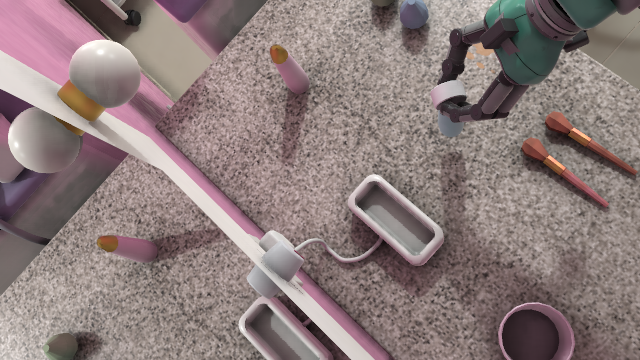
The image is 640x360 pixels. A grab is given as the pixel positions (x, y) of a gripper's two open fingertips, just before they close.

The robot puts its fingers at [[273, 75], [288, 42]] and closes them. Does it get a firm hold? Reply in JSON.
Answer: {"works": true}

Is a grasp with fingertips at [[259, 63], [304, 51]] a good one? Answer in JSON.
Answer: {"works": true}

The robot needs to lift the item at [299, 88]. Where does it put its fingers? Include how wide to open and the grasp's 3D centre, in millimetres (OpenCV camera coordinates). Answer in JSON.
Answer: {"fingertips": [[265, 77], [302, 44]], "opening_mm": 66, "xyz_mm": [-49, -160, 826]}

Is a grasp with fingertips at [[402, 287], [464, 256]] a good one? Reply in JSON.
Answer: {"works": false, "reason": "slips"}

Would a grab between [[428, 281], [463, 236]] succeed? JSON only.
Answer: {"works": false, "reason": "slips"}

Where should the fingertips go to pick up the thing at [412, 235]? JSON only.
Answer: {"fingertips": [[374, 242], [419, 201]]}

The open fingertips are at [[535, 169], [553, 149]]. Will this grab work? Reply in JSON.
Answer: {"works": true}

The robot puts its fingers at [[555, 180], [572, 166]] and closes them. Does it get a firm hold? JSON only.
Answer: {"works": true}

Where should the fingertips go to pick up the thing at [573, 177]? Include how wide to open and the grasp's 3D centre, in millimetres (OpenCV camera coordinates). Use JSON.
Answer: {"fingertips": [[555, 184], [575, 164]], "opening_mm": 36, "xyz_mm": [318, -7, 796]}

